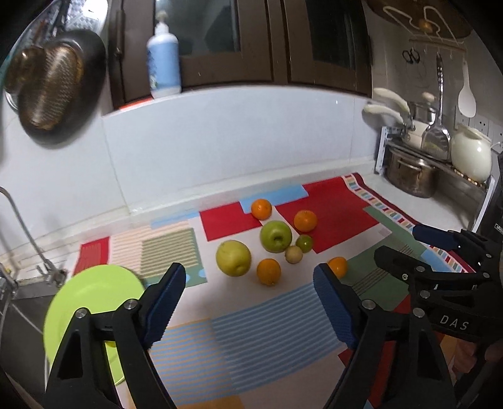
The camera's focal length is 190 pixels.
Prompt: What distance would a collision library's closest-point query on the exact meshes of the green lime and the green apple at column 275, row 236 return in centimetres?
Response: 0.9

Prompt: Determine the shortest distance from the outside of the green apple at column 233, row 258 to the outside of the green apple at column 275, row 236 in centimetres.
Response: 3.5

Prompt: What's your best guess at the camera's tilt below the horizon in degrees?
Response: 32

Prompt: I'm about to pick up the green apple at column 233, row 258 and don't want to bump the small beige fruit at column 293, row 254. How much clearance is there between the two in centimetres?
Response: 5.2

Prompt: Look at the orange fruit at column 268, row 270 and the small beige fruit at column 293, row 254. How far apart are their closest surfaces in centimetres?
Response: 2.6

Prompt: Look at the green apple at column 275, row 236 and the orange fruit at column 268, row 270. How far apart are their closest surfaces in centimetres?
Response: 3.2

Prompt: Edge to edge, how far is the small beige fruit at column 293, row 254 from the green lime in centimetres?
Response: 1.2

